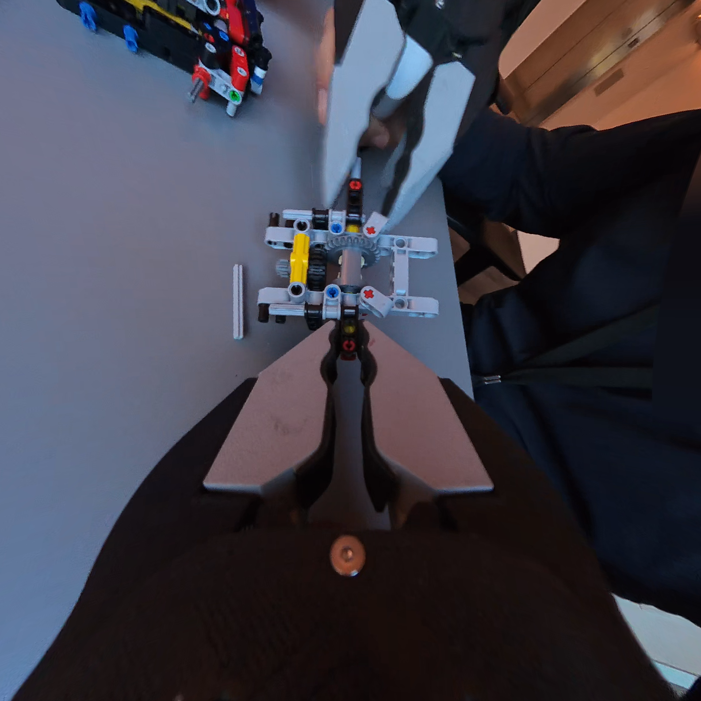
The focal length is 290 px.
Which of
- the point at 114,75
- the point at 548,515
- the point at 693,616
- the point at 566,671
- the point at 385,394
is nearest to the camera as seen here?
the point at 566,671

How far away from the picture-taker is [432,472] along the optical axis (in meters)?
0.067

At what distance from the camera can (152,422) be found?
0.109 meters

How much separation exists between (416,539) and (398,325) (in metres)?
0.179

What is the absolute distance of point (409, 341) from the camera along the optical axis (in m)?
0.223

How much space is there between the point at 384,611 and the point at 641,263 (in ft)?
1.097

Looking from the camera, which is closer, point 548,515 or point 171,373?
point 548,515

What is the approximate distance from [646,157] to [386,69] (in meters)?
0.296

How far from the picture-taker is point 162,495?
0.205 ft

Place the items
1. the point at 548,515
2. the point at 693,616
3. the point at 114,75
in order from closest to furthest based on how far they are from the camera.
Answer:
the point at 548,515, the point at 114,75, the point at 693,616

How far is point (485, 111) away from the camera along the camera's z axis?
12.22 inches

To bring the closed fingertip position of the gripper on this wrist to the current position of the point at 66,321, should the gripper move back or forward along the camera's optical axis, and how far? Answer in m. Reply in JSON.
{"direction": "back", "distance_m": 0.049}

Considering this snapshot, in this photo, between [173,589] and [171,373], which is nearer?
[173,589]

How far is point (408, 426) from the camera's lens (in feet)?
0.257

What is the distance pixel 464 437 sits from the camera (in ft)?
0.248

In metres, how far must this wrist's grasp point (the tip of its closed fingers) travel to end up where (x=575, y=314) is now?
0.251

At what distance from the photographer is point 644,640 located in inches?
53.13

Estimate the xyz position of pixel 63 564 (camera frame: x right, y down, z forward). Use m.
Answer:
(-0.084, 0.062, 0.086)

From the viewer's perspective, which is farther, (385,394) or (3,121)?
(3,121)

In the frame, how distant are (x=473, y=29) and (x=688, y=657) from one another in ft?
7.549

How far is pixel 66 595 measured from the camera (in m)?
0.084

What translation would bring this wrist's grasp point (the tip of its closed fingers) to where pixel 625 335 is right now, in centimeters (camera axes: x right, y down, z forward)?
(22.7, 0.3, 9.0)

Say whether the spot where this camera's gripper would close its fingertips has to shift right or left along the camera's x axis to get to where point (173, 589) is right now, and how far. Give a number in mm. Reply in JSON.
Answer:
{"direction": "left", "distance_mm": 27}

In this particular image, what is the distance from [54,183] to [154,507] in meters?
0.132

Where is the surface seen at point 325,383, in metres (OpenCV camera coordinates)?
(-0.008, 0.011, 0.094)

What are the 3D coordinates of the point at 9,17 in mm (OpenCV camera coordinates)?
(-140, -137, 121)

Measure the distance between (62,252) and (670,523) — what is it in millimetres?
374
